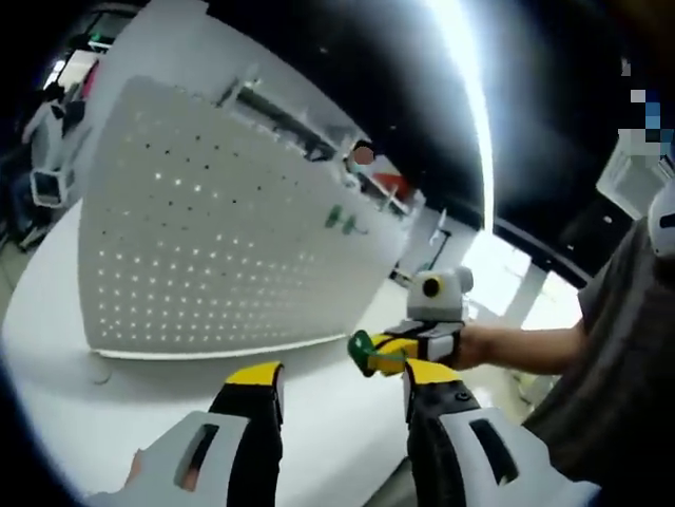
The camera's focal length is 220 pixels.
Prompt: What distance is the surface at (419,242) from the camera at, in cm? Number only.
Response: 508.4

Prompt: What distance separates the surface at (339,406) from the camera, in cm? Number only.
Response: 38.4

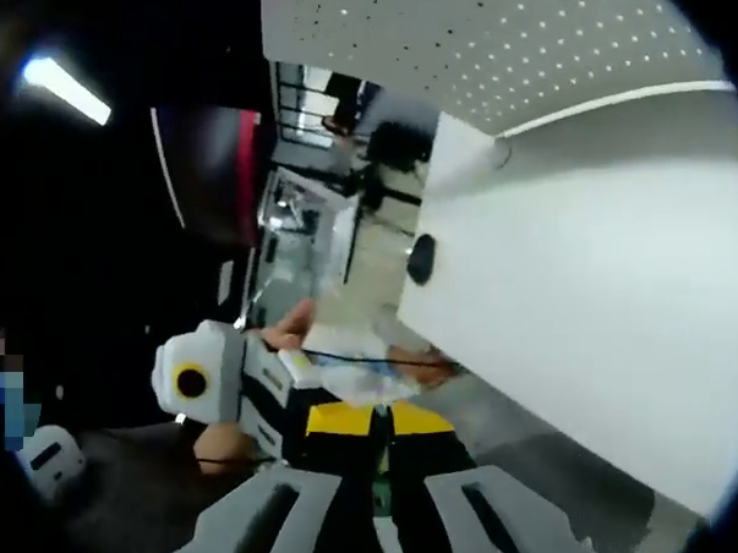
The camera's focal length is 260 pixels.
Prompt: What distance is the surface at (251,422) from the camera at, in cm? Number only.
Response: 16.0

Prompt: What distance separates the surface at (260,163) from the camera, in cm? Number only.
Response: 64.3

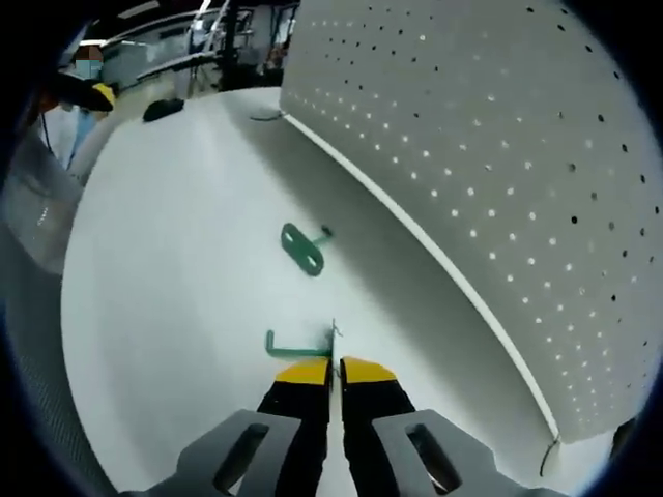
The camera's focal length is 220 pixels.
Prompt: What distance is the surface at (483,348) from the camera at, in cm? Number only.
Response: 15.3

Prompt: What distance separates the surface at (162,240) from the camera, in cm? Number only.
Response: 14.1

